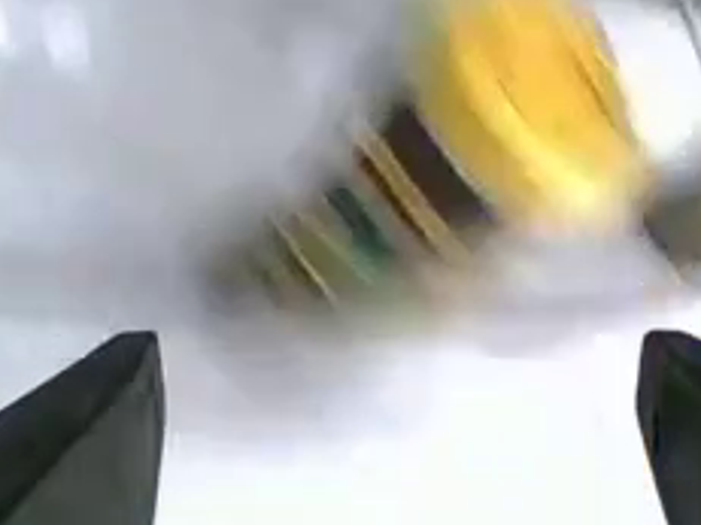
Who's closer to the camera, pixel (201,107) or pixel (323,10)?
pixel (201,107)
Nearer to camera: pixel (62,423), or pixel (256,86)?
pixel (62,423)
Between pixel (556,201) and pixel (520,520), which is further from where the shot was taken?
pixel (520,520)
